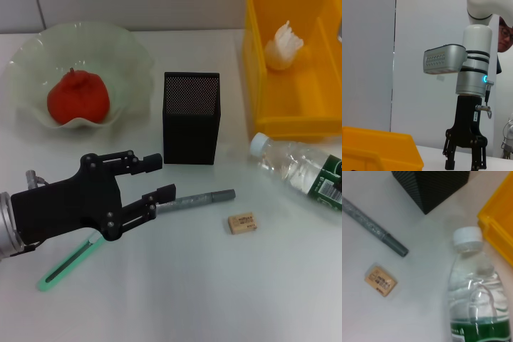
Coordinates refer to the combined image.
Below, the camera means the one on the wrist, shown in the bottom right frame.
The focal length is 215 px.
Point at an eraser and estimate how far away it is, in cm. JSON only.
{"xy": [380, 280], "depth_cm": 25.4}
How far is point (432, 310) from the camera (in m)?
0.257
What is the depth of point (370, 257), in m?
0.271
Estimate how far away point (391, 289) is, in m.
0.257
